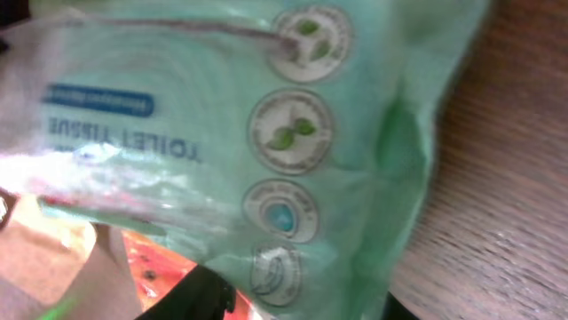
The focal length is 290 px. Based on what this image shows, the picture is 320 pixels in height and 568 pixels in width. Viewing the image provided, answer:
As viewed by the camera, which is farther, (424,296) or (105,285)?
(105,285)

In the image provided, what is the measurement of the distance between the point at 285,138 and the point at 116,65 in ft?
0.130

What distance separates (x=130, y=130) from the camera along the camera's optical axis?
61 mm

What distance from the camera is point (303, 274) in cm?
6.0

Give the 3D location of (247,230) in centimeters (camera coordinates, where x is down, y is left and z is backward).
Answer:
(1.5, 0.7, -6.1)

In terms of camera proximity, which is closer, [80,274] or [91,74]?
[91,74]

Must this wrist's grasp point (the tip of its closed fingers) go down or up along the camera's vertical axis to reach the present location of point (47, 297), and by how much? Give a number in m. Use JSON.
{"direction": "down", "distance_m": 0.038}

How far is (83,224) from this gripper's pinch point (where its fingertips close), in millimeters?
109

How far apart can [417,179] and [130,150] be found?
0.062 meters

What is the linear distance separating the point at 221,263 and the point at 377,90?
5.0cm

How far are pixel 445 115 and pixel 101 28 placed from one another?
3.22 inches

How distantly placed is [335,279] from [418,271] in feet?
0.135

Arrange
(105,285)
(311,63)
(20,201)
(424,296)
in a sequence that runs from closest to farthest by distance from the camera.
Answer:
(311,63) → (424,296) → (20,201) → (105,285)

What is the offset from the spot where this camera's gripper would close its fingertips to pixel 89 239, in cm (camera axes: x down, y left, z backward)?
(0.7, 9.9, -5.3)

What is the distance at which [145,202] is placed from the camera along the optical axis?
68 mm

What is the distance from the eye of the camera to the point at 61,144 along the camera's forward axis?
0.224 ft

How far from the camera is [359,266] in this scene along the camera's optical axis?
0.062m

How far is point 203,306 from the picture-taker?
0.062 meters

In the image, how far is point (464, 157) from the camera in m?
0.071

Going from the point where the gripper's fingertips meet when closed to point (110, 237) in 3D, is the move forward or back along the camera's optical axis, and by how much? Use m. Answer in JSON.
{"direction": "forward", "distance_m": 0.055}

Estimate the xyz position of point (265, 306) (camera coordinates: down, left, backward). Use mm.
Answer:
(32, 3, -63)

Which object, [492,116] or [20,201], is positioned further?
[20,201]

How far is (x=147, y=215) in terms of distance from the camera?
70mm

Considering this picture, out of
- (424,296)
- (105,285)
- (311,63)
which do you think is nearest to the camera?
(311,63)

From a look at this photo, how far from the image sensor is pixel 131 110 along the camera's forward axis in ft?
0.198

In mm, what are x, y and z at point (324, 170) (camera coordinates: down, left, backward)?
(2, -8, -54)
